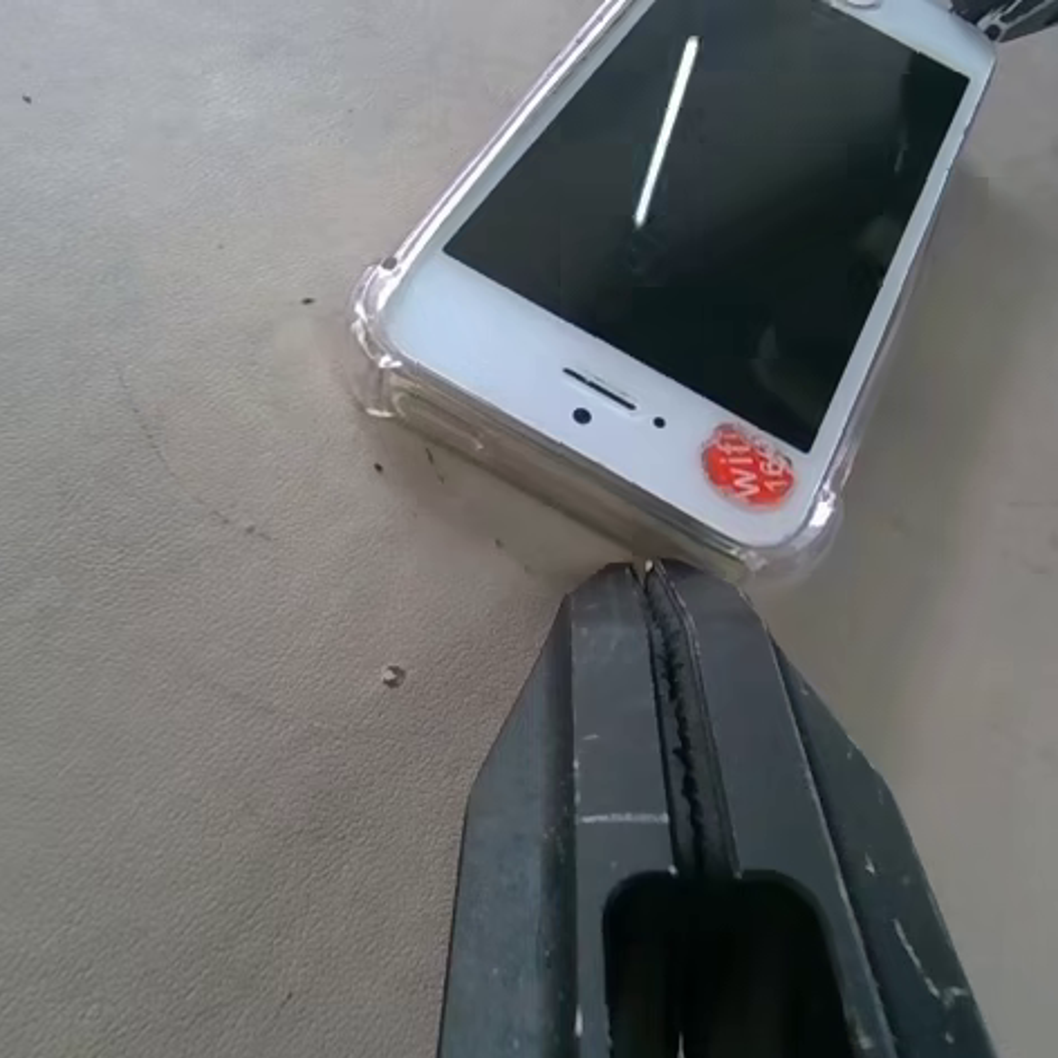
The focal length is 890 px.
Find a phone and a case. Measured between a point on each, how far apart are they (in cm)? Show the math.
Phone: pixel (642, 312), depth ≈ 10.9 cm
Case: pixel (393, 386), depth ≈ 10.1 cm
Gap in the image plane ≈ 3.1 cm
Depth gap = 10.9 - 10.1 = 0.8 cm
Total distance = sqrt(gap in the image plane^2 + depth gap^2) = sqrt(3.1^2 + 0.8^2) = 3.2 cm
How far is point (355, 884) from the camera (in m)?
0.09
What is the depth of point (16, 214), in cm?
10.7
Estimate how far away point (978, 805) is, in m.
0.10
